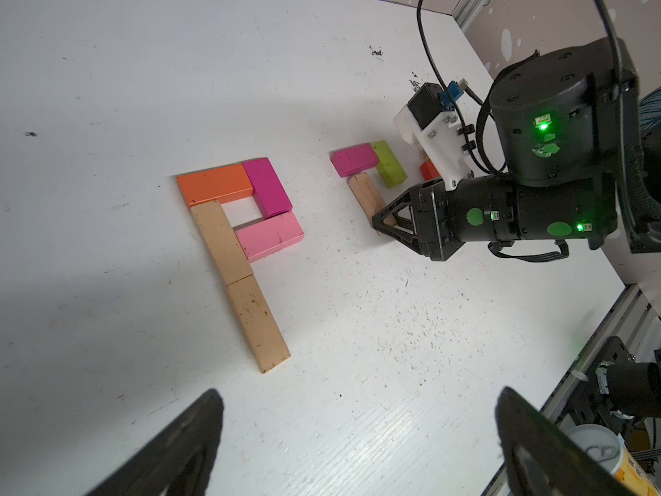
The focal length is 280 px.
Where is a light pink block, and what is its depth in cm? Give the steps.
Position in the image: (270, 236)
Edges: (242, 247), (298, 222)
Size in pixels = √((298 − 242)² + (247 − 222)²) = 61 px
Physical size ≈ 5.8 cm
Distance from the camera = focal length × physical size ÷ size in pixels = 280 × 5.8 ÷ 61 = 26.6 cm
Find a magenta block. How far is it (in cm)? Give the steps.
Position in the image: (268, 186)
Edges: (251, 159), (279, 214)
Size in pixels = √((279 − 251)² + (214 − 159)²) = 62 px
Physical size ≈ 6.3 cm
Distance from the camera = focal length × physical size ÷ size in pixels = 280 × 6.3 ÷ 62 = 28.5 cm
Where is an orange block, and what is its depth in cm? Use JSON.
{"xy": [214, 184], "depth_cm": 26.3}
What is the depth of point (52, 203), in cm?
21.7
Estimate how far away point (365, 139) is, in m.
0.397
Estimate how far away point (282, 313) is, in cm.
26.1
